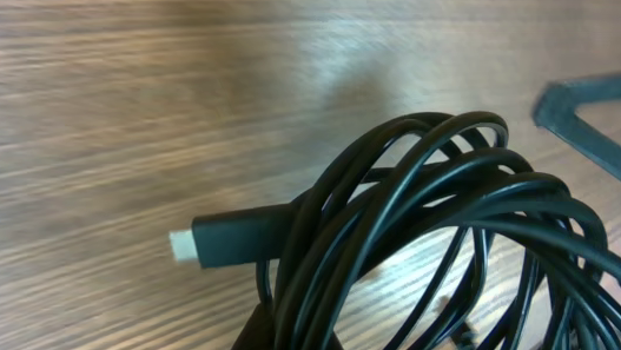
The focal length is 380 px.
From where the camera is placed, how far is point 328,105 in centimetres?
18.1

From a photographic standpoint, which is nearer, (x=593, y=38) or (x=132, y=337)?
(x=132, y=337)

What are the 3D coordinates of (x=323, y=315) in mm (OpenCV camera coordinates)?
(2, 26, 70)

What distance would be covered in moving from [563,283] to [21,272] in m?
0.170

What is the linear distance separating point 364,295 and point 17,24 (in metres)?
0.201

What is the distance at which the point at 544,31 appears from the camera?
269 mm

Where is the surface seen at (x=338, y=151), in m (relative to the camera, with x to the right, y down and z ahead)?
(0.014, -0.011, 0.190)

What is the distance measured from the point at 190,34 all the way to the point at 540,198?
12.4cm

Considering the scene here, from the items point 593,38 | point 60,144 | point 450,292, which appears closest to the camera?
point 60,144

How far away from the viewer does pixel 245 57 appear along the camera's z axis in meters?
0.154

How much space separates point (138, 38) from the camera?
131mm

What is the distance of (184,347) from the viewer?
0.540ft

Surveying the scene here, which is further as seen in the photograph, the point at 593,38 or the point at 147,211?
the point at 593,38

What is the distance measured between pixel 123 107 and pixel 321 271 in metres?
0.099

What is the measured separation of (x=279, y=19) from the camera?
15.9 cm

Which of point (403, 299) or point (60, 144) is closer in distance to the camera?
point (60, 144)

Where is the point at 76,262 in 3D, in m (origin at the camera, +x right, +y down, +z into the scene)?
(-0.085, 0.032, 0.133)

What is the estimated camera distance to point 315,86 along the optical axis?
0.575 ft

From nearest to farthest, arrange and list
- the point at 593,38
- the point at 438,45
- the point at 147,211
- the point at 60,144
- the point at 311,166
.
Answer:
the point at 60,144
the point at 147,211
the point at 311,166
the point at 438,45
the point at 593,38

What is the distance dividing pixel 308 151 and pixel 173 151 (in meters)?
0.062

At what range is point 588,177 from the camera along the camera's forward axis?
0.359m

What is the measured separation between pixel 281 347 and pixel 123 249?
97mm

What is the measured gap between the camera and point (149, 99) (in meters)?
0.137
